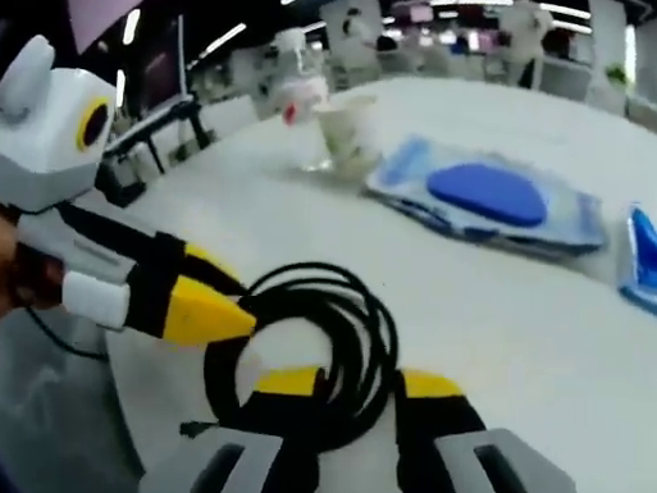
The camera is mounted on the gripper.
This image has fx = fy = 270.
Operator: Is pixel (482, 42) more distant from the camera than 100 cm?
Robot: yes
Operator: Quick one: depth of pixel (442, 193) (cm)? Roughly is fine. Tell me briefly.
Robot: The range from the camera to pixel (442, 193) is 21 cm.
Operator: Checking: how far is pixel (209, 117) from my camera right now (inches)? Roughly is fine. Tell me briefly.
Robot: The range from the camera to pixel (209, 117) is 71 in.
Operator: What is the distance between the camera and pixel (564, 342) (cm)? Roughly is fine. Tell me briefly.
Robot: Looking through the camera, pixel (564, 342) is about 10 cm away.
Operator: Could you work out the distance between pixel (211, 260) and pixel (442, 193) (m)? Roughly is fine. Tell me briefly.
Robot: Measured point to point, pixel (211, 260) and pixel (442, 193) are 0.18 m apart.
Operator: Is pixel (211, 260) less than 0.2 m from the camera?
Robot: yes
